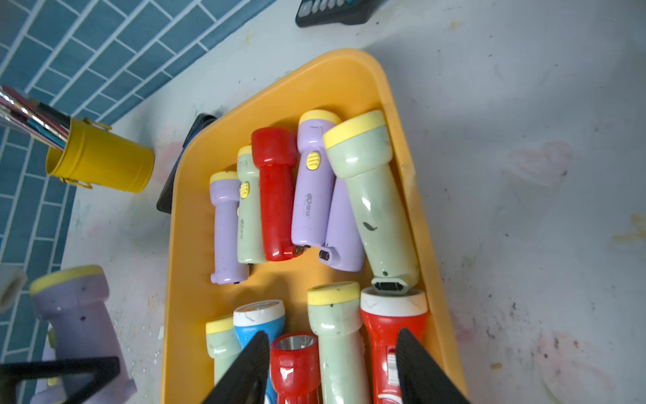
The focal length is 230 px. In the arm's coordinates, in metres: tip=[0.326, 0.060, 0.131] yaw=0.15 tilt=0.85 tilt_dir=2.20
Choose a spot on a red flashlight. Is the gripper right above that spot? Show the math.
Red flashlight: pixel (294, 369)
Where the gripper would land: (375, 314)
Error right in the picture ≈ -0.067 m
Error up in the picture ≈ -0.042 m
Picture right, in the arm's axes = (cos(yaw), sin(yaw)) = (cos(0.15), sin(0.15)) = (0.989, 0.149)
Picture up, in the arm's axes = (-sin(yaw), cos(yaw)) = (-0.149, 0.989)
Move = error right × picture right + error up × picture up = -0.067 × (0.989, 0.149) + (-0.042) × (-0.149, 0.989) = (-0.060, -0.052) m
Goal = tip + move = (0.326, 0.060) + (-0.060, -0.052) = (0.266, 0.008) m
Distance to move = √((-0.060)² + (-0.052)²) = 0.079 m
Lined up (within 0.02 m)? 0.079 ≥ 0.02, so no
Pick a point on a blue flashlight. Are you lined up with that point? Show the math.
Blue flashlight: pixel (261, 316)
Where the gripper would land: (375, 314)
Error right in the picture ≈ -0.108 m
Error up in the picture ≈ -0.010 m
Picture right, in the arm's axes = (cos(yaw), sin(yaw)) = (cos(0.15), sin(0.15)) = (0.989, 0.149)
Picture up, in the arm's axes = (-sin(yaw), cos(yaw)) = (-0.149, 0.989)
Move = error right × picture right + error up × picture up = -0.108 × (0.989, 0.149) + (-0.010) × (-0.149, 0.989) = (-0.105, -0.026) m
Goal = tip + move = (0.326, 0.060) + (-0.105, -0.026) = (0.221, 0.034) m
Distance to move = √((-0.105)² + (-0.026)²) = 0.108 m
Lined up (within 0.02 m)? 0.108 ≥ 0.02, so no
